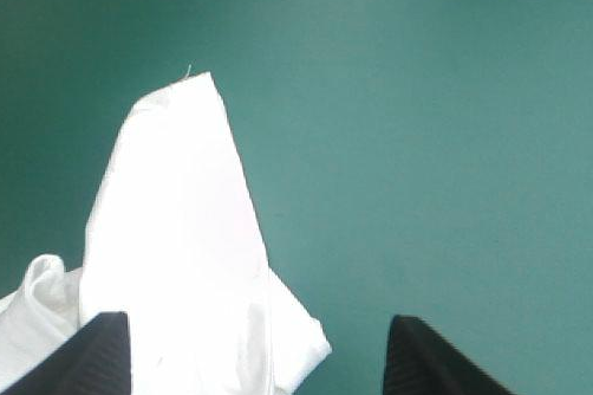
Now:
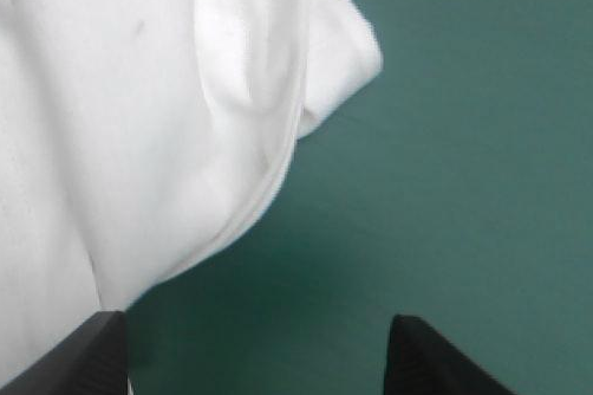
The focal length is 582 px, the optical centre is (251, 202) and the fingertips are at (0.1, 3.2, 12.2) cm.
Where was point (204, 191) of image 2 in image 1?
out of view
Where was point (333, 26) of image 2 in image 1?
[293, 327]
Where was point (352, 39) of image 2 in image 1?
[307, 336]
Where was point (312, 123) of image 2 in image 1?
out of view
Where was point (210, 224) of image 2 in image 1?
out of view
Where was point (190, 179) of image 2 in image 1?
out of view
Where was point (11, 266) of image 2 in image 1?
out of view
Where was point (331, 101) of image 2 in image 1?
[296, 378]
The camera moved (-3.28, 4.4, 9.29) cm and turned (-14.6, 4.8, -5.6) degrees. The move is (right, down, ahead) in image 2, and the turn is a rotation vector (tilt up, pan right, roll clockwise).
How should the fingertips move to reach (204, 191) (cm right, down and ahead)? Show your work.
In image 1: out of view, so can't triangulate
Depth by eye ≈ 18.5 cm
Right of the camera = (x − centre x) × depth ÷ focal length = (204 − 251) × 18.5 ÷ 582 = -1.5 cm
Down from the camera = (y − centre y) × depth ÷ focal length = (191 − 202) × 18.5 ÷ 582 = -0.3 cm
From the fingertips = (right, down, depth) − fingertips = (-1.5, -0.3, 18.5) − (0.1, 3.2, 12.2) = (-1.6, -3.5, 6.3) cm
Is that point where the fingertips would close? no
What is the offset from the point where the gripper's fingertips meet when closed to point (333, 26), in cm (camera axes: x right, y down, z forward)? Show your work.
In image 1: (293, 327)
Lens distortion: small
With the camera's turn undone = (293, 327) rotated by (14.6, -4.8, 5.6) degrees = (239, 178)
Parallax in y = 178 − 26 = 152 px
Pixels from centre = 178 − 202 = -24 px
Depth = (focal length × move down − pixels from centre × move ahead) ÷ parallax = (582 × 4.4 − (-24) × 9.29) ÷ 152 = (2560.8 − (-222.96)) ÷ 152 = 2783.76 ÷ 152 = 18.3 cm
Right of the camera = (x − centre x) × depth ÷ focal length = (333 − 251) × 18.3 ÷ 582 = 2.6 cm
Down from the camera = (y − centre y) × depth ÷ focal length = (26 − 202) × 18.3 ÷ 582 = -5.5 cm
From the fingertips = (right, down, depth) − fingertips = (2.6, -5.5, 18.3) − (0.1, 3.2, 12.2) = (2.5, -8.7, 6.1) cm
Is that point where the fingertips would close? no
